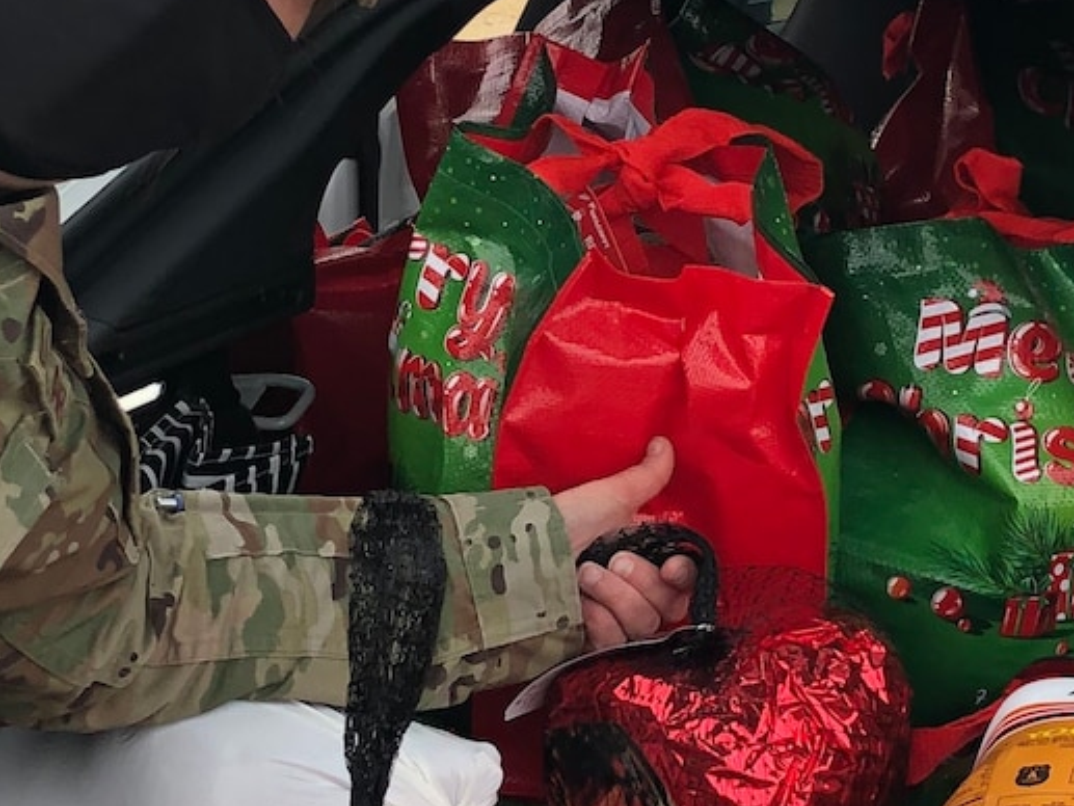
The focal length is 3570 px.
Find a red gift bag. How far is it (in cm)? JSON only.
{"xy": [686, 335], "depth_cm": 190.1}
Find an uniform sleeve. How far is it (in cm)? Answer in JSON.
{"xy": [221, 588], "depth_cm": 171.8}
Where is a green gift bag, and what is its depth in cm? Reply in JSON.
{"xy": [1072, 443], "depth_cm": 192.6}
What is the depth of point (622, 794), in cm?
184.2
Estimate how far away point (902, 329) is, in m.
1.965
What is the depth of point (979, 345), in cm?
194.7
